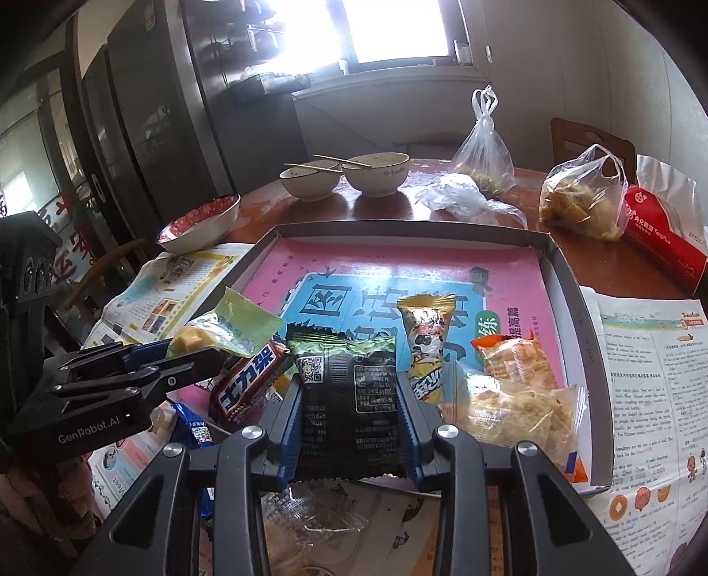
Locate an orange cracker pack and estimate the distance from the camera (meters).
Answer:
(513, 359), 0.135 meters

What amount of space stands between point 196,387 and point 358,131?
129.4cm

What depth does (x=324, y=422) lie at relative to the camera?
10.4 centimetres

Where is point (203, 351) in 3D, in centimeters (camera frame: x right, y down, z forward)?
(-8.9, 2.5, 14.6)

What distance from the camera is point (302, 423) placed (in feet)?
0.331

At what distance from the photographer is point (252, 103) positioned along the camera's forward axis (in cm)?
78.7

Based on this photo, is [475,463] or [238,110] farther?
[238,110]

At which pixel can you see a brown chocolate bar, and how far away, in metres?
(248, 386), 0.165 metres

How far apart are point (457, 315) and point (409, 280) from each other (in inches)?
2.22

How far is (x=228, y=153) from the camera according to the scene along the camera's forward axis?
0.774m

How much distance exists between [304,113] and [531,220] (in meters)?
1.239

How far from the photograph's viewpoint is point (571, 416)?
0.266 feet

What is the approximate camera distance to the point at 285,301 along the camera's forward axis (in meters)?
0.248

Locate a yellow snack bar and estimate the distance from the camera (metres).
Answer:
[425,350], 0.142 metres

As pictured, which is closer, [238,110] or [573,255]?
[573,255]

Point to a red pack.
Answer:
(664, 244)

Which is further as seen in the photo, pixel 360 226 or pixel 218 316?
pixel 360 226

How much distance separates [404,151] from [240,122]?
72.6cm

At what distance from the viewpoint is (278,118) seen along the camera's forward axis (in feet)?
3.127

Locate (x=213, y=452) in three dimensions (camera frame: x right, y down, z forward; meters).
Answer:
(-0.044, 0.045, 0.070)

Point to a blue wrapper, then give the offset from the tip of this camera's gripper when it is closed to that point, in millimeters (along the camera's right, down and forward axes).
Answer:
(195, 430), offset (-80, 25, -17)

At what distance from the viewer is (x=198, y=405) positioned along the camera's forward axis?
18.0cm
